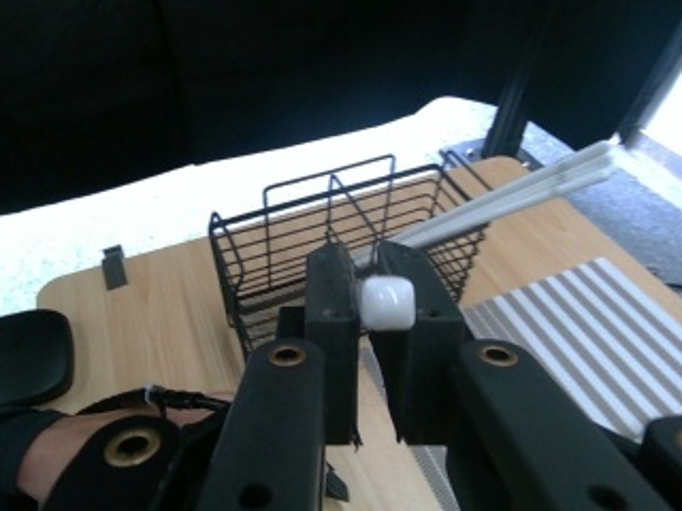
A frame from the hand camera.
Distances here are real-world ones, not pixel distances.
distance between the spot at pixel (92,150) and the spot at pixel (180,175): 402 millimeters.
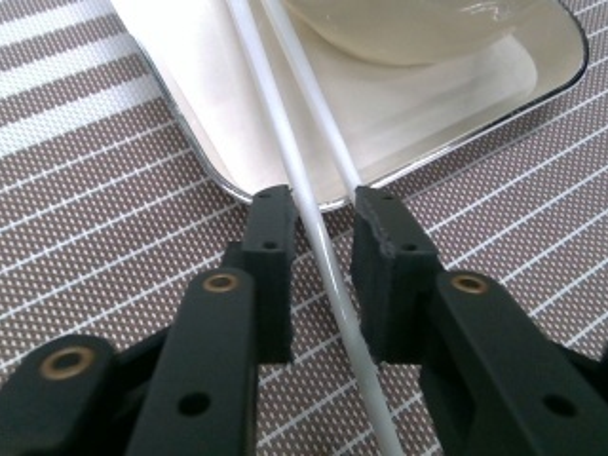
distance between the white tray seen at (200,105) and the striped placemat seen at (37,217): 63 millimeters.
